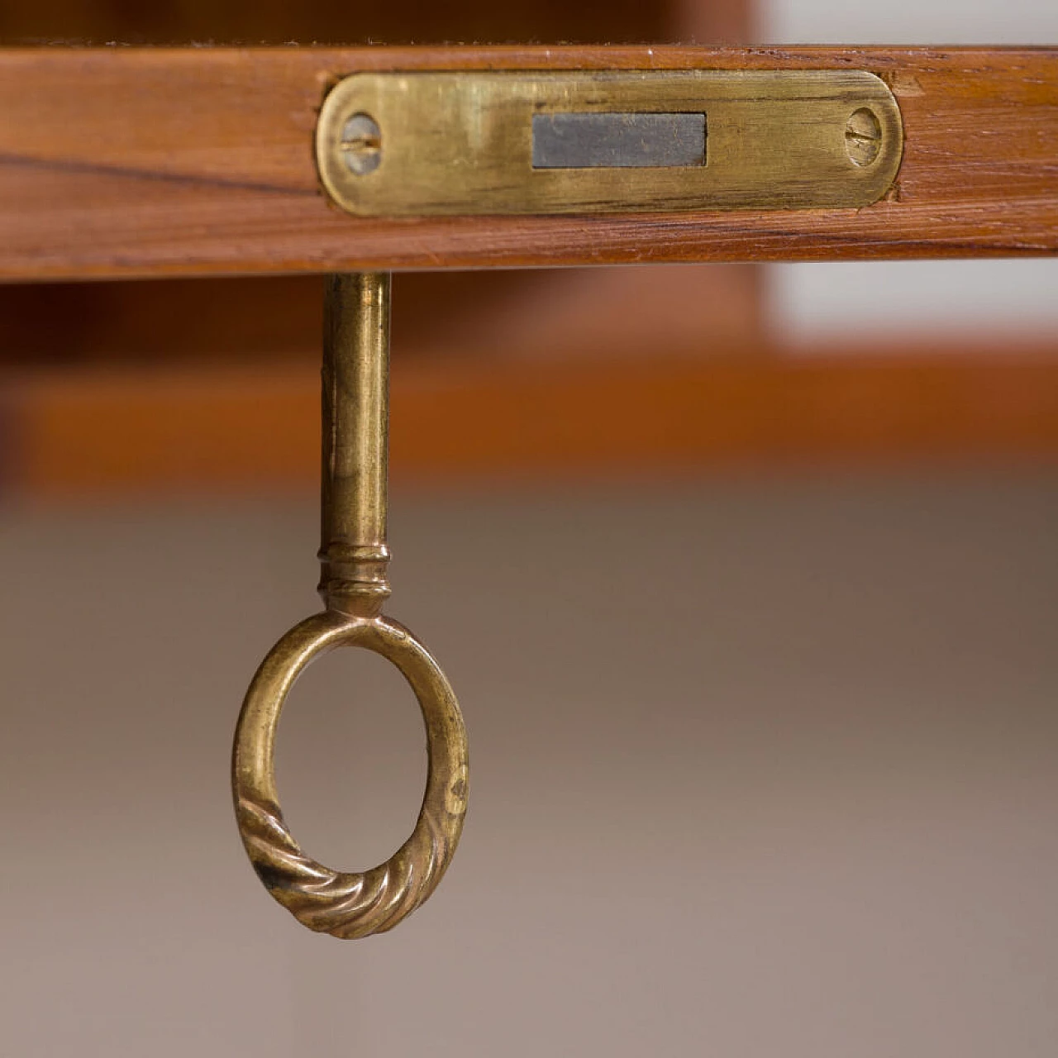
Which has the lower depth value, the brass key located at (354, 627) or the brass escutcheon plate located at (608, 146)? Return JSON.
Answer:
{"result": "brass escutcheon plate"}
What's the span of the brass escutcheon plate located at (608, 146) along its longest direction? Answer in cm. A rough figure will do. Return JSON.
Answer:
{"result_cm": 5}
